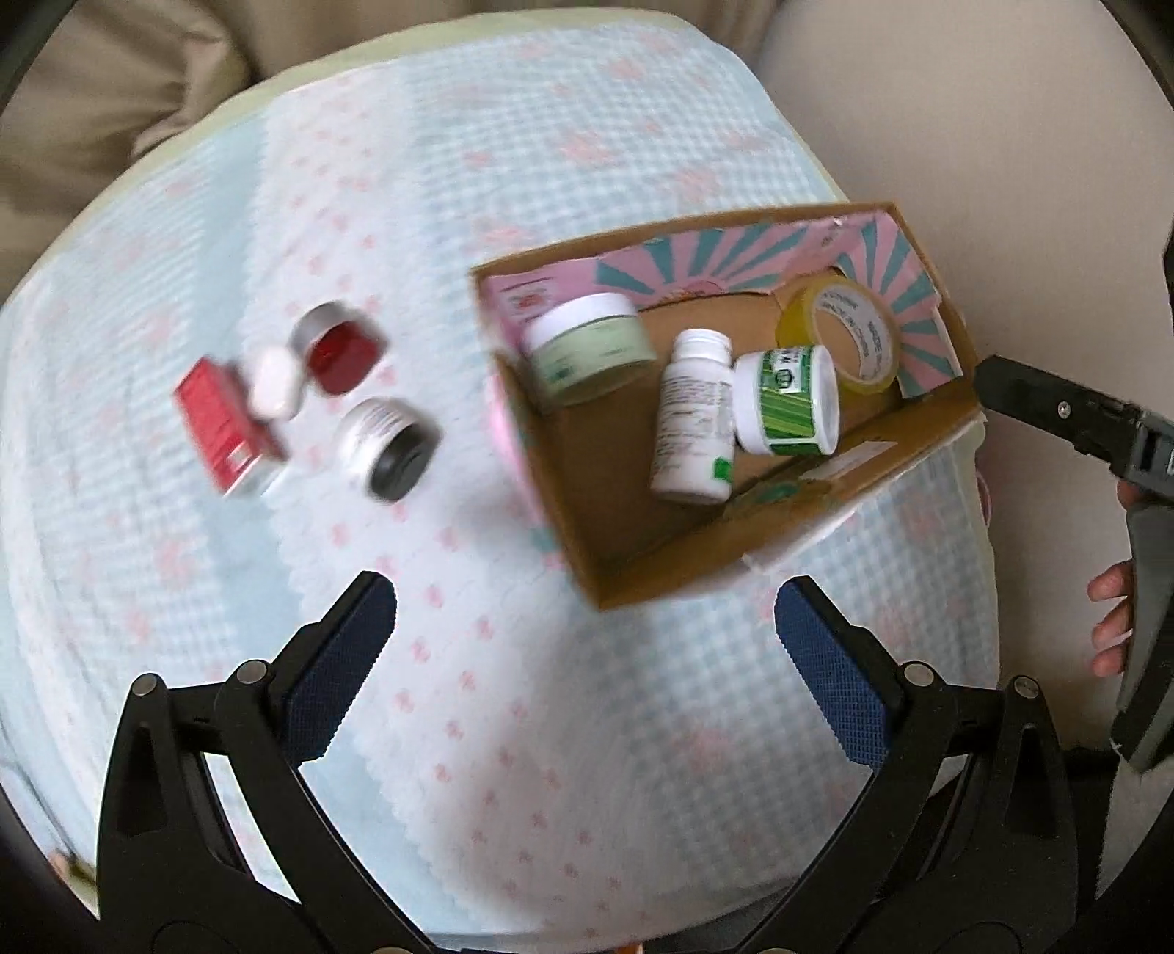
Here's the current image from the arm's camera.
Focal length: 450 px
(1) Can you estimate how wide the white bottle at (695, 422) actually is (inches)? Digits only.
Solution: 1.8
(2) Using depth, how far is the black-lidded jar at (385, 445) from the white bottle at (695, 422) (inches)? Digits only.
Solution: 7.3
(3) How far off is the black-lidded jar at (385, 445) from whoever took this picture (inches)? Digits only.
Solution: 9.8
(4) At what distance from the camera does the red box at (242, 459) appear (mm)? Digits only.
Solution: 250
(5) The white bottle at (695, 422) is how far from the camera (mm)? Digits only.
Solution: 266
